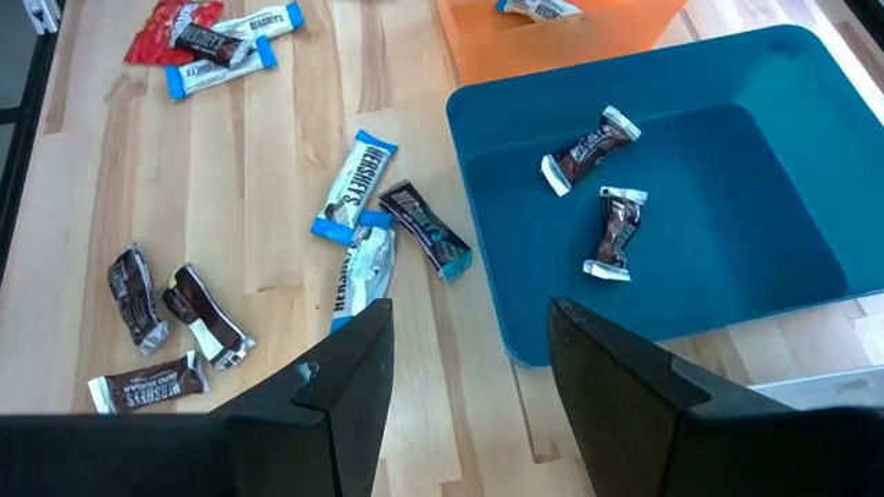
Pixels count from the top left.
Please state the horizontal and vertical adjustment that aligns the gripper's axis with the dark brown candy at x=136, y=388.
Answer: Go 20.7 cm to the left and 13.2 cm down.
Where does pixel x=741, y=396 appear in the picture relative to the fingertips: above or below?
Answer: Pixel x=741, y=396 appears below the fingertips in the picture.
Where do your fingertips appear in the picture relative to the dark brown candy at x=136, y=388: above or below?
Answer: The fingertips appear above the dark brown candy at x=136, y=388 in the picture.
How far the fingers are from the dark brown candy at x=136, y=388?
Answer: I'd put it at 28.3 cm.
